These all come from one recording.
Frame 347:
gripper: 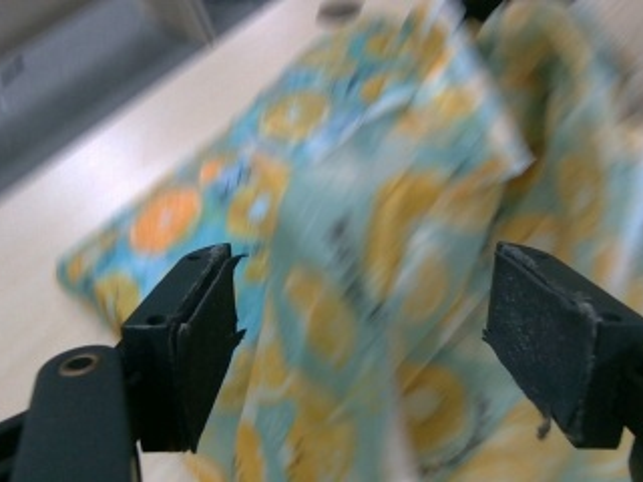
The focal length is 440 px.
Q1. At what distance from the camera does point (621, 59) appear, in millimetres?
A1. Approximately 326 mm.

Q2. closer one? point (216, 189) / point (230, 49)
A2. point (216, 189)

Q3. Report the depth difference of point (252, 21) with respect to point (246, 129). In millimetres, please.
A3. It's 186 mm farther away.

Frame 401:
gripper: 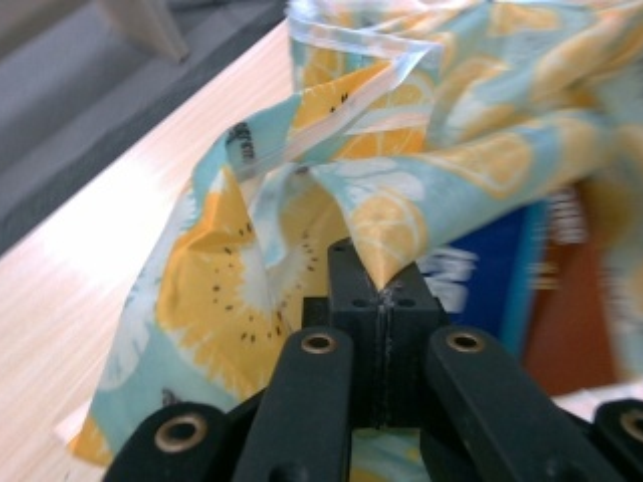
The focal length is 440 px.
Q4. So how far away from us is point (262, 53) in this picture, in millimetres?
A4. 465 mm.

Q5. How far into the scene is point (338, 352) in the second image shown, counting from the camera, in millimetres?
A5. 70 mm or so.

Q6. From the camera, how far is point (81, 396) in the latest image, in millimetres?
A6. Estimated at 295 mm.

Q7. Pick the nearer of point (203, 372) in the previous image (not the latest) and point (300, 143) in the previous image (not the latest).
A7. Point (203, 372) in the previous image (not the latest) is nearer the lens.

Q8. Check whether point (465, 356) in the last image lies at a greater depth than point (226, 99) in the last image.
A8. no

